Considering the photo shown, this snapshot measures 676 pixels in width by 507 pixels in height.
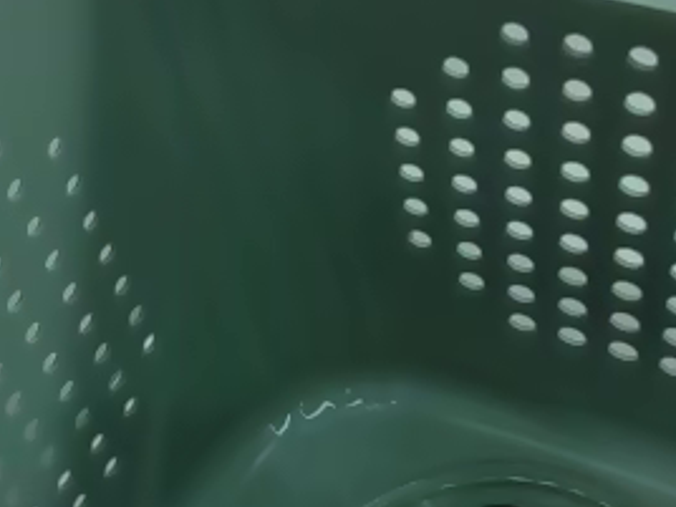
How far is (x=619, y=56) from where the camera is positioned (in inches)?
9.71

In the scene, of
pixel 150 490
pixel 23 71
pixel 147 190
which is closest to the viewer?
pixel 23 71

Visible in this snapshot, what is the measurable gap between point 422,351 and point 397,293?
0.067 ft

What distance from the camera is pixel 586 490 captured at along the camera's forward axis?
29.5 centimetres

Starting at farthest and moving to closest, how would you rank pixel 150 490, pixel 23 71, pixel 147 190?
pixel 150 490 > pixel 147 190 > pixel 23 71

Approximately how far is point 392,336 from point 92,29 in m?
0.112

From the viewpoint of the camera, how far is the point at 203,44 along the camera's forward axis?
0.260 metres

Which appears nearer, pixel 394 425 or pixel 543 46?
pixel 543 46

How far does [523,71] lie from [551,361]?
0.079 meters

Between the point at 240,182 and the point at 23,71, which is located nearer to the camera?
the point at 23,71

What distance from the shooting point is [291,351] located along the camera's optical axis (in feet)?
1.084

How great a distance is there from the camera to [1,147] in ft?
0.787

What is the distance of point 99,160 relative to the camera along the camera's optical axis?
262 mm

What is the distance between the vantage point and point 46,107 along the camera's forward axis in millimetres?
246

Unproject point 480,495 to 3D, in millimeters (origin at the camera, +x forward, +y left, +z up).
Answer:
(298, -27, -46)

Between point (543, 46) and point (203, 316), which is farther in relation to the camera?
point (203, 316)

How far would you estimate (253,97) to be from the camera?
0.271 metres

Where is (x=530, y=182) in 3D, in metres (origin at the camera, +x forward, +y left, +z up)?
(0.277, -0.033, 0.012)

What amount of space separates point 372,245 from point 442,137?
37 mm

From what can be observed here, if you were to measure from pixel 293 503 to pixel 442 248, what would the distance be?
71 mm

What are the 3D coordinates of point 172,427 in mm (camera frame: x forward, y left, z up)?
(319, 34, -36)

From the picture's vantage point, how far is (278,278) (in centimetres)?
31.0

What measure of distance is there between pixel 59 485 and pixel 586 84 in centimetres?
12.4
